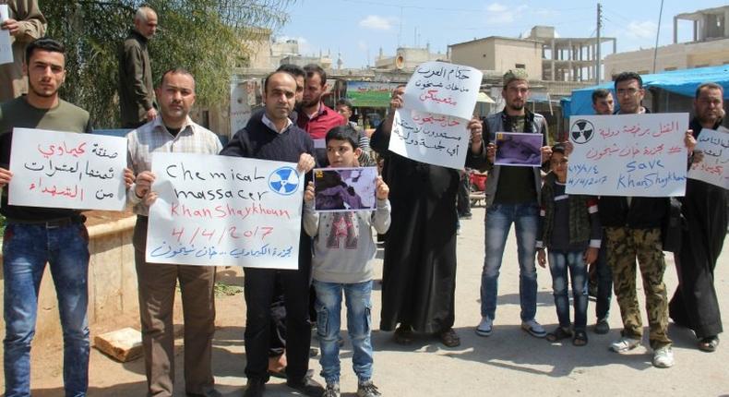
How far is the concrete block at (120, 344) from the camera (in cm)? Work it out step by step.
Edge pixels: (93, 344), (142, 344)
Actual span ≈ 37.3 cm
Span in the image = 142 - 93 = 49 px
Focal length ≈ 560 px
Distance from the camera = focal length × actual span / span in the image = 560 × 37.3 / 49 = 426.3 cm
